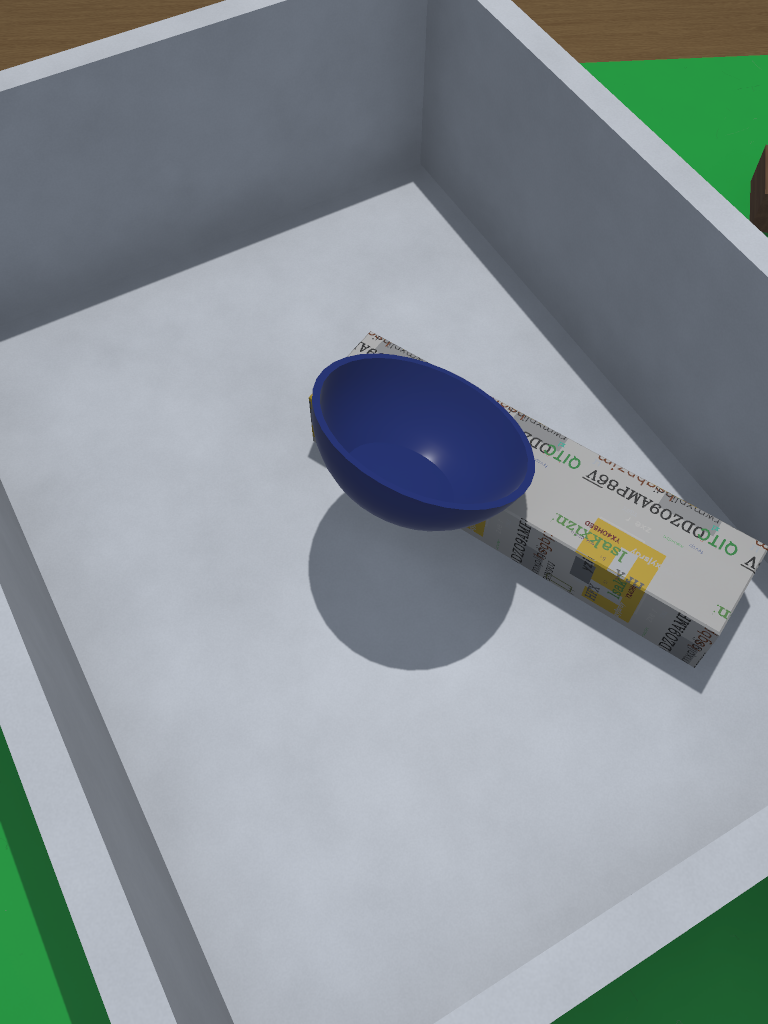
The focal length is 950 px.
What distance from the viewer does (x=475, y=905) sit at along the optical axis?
1.115 feet

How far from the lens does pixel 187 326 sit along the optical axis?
0.478m

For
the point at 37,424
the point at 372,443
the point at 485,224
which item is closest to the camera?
the point at 372,443

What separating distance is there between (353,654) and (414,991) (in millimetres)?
125

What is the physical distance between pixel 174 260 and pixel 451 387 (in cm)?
19.3

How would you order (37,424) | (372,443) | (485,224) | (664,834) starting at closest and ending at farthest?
(664,834)
(372,443)
(37,424)
(485,224)

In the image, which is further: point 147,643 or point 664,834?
point 147,643

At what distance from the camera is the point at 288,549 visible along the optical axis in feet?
1.356

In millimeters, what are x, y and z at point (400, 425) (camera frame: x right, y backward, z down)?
(7, -395, -36)

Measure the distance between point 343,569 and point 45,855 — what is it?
0.159 metres

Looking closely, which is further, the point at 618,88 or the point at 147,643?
the point at 618,88

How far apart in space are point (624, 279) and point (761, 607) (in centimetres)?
15.2

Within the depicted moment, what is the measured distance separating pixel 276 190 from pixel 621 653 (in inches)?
11.68

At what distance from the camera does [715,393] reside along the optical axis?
1.285ft

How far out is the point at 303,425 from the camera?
447 millimetres

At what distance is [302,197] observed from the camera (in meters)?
0.515

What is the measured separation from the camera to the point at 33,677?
0.853 ft

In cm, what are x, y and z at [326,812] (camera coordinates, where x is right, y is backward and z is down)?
(-2.2, -35.6, 11.2)

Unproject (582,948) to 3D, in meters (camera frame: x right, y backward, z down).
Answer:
(0.047, -0.226, 0.103)

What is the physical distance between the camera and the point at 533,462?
36.6cm

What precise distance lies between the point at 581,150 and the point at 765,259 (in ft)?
0.333

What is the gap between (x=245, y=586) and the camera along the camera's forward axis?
1.326ft

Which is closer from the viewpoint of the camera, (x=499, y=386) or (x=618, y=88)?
(x=499, y=386)
